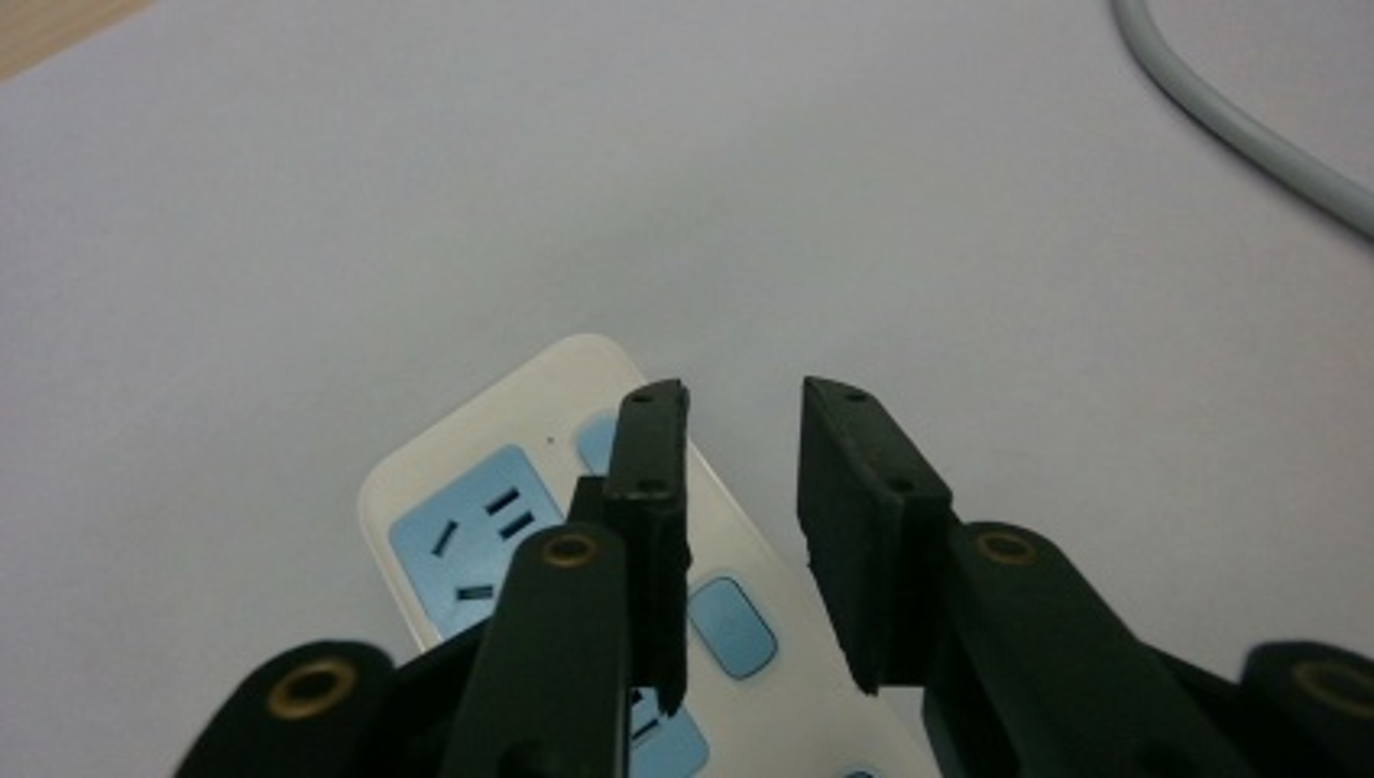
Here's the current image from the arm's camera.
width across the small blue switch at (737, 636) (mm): 12
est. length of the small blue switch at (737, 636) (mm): 18
